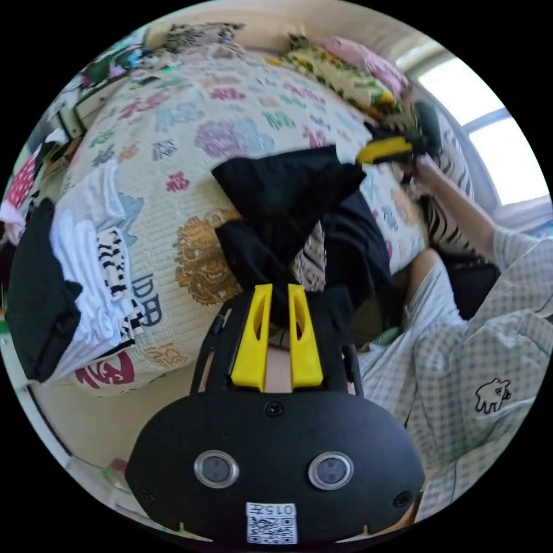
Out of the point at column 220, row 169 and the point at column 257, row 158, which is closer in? The point at column 220, row 169.
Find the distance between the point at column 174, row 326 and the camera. 26.6 cm.
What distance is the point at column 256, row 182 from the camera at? 31.6 cm.
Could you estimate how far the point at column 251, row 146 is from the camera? 36.7 cm.
